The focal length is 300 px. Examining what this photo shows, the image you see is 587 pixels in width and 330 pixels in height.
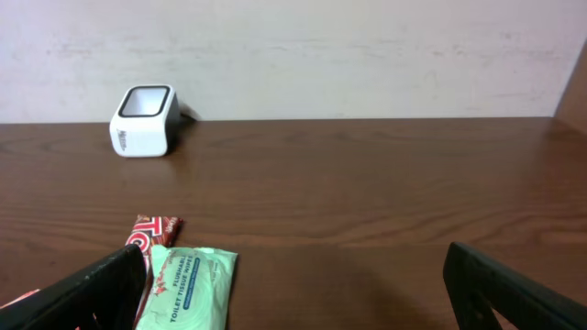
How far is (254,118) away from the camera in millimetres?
603

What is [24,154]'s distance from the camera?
1.647 feet

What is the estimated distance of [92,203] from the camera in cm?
38.6

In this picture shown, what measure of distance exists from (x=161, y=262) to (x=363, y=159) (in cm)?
31.8

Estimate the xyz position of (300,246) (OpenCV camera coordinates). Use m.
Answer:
(0.010, 0.088, 0.316)

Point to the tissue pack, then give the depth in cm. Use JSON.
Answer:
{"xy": [188, 284], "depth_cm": 24.0}

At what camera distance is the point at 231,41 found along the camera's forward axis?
530mm

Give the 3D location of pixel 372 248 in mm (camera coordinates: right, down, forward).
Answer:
(86, 89, 310)

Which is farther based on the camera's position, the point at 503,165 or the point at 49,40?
the point at 49,40

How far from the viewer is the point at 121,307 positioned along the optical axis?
0.263ft

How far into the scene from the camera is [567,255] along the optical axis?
29.7 centimetres

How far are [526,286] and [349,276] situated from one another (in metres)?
0.233

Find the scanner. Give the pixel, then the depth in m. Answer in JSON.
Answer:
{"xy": [144, 120], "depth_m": 0.457}

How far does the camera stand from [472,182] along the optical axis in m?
0.405

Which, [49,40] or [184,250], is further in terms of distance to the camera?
[49,40]

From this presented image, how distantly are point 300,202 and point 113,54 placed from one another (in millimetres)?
450

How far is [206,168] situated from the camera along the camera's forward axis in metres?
0.452

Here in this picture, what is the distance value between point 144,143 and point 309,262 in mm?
327

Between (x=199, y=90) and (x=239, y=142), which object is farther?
(x=199, y=90)
